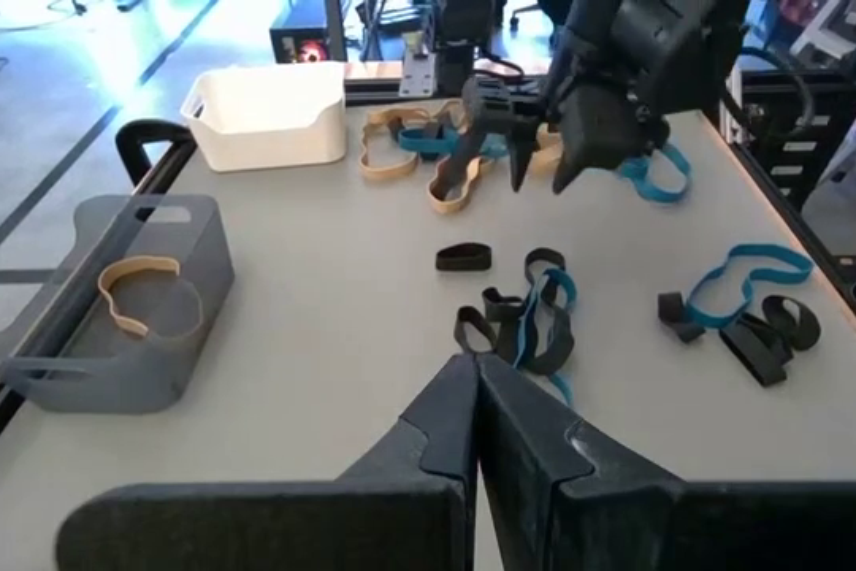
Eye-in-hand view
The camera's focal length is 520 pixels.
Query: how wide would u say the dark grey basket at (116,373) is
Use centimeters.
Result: 21.0 centimeters
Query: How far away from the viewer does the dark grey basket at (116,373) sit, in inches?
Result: 14.4 inches
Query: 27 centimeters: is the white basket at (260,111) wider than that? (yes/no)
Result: No
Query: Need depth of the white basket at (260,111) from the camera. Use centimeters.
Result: 73.9 centimeters
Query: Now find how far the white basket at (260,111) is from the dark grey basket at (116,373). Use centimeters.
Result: 49.1 centimeters
